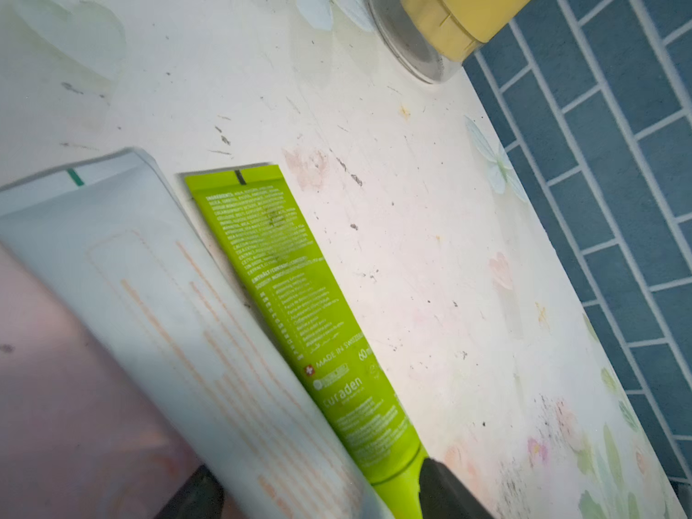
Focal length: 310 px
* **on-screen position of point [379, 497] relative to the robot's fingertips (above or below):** Below.
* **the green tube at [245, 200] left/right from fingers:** Left 0.033 meters.
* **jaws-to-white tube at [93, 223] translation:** Left 0.071 meters, up 0.061 meters, forward 0.032 meters.
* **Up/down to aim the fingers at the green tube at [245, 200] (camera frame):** Up.
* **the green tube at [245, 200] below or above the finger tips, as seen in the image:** Above.
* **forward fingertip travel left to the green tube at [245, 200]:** 0.071 meters.
